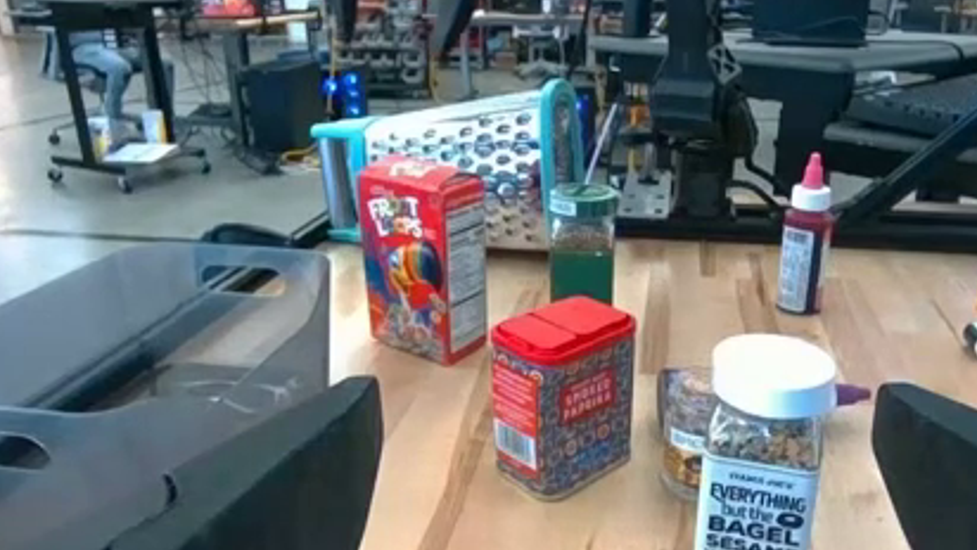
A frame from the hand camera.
If I wanted my jaws lined up with the cereal box at [420, 197], how far would I slide sideways? Round it.
10 centimeters to the left
What's the sideways correction so the jaws line up with the seasoning jar at [774, 373]? Round it.
7 centimeters to the right
How far ahead of your fingertips is the cereal box at [420, 197], counting only the way the gripper faces? Round it.
39 centimeters
In the direction the gripper is pointing, how far off is the seasoning jar at [774, 373]? Round it.
17 centimeters
